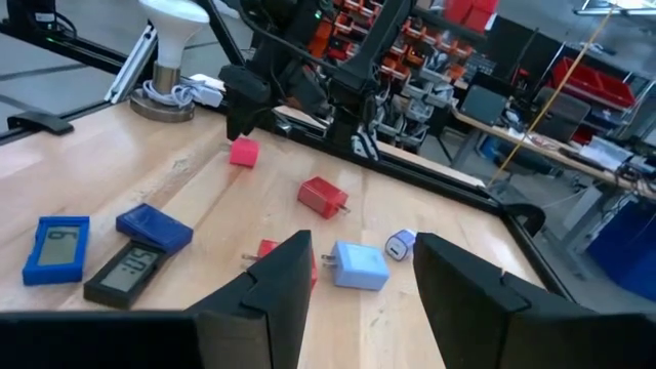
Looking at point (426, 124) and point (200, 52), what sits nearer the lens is point (426, 124).
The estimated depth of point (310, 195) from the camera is 46 cm.
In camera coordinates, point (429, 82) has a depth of 210 cm.
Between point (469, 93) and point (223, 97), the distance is 180 cm.
